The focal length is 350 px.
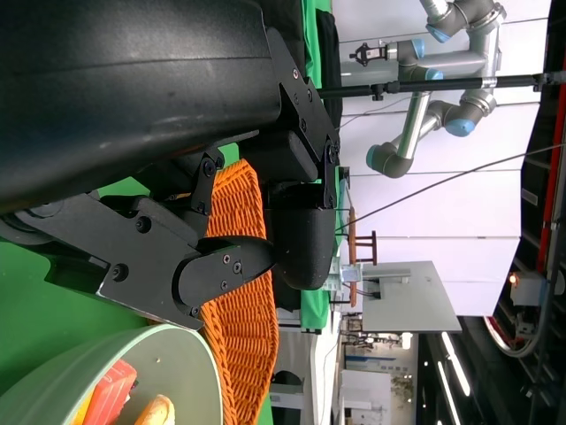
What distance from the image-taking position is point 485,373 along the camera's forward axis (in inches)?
183.53

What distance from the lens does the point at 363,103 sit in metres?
1.819

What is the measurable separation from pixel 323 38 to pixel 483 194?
1.369 meters

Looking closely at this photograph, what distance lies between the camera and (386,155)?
1.479 meters

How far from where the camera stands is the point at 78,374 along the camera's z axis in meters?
0.166

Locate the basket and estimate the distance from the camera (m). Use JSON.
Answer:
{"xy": [234, 302], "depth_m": 0.479}

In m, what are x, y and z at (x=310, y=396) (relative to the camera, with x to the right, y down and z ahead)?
(0.072, 0.596, 1.126)

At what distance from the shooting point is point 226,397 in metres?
0.322

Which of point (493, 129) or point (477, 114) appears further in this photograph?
point (493, 129)

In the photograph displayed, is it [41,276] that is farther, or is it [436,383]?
[436,383]

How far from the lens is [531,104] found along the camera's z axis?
1669mm

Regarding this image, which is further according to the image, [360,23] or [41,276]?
[360,23]

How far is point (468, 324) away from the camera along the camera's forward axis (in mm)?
5152

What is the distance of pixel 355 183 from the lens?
2069 millimetres

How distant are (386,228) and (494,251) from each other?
0.630 metres

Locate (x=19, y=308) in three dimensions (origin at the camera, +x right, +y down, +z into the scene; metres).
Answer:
(-0.171, 0.061, 0.218)

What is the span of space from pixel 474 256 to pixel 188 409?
2.100 m

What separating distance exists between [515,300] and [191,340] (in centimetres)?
469.3
